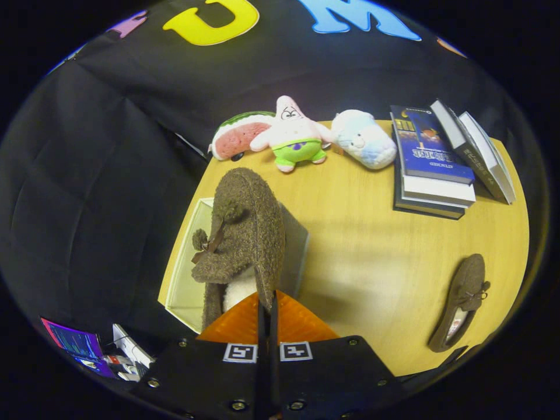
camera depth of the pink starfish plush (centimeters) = 43
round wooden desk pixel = <371, 256>
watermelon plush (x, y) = <238, 135>
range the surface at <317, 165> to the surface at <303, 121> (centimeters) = 15
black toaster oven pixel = Not in this picture
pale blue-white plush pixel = <364, 138>
